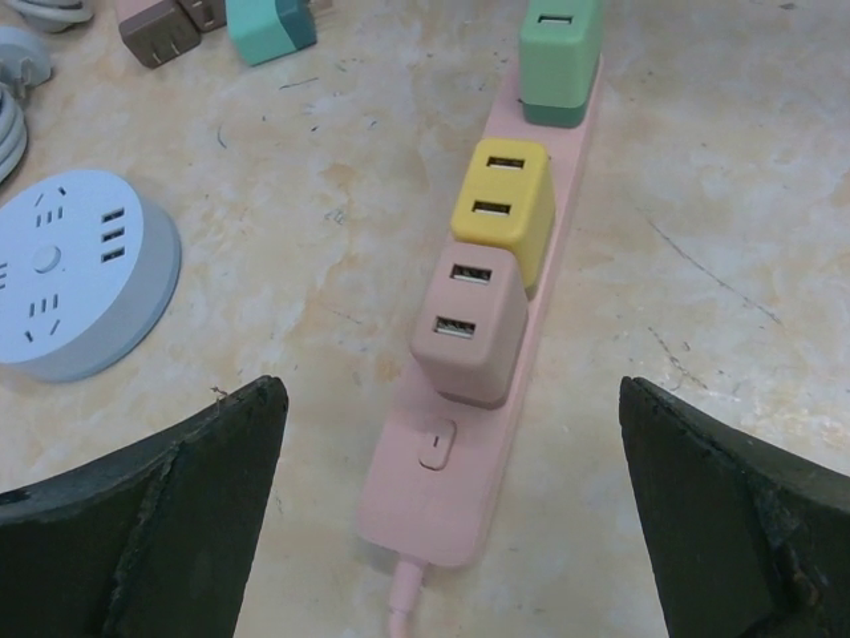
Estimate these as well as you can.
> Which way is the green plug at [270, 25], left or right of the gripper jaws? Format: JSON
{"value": "left"}
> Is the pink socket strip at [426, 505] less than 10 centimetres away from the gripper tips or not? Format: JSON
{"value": true}
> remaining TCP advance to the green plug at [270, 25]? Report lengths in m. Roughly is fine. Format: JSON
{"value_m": 0.25}
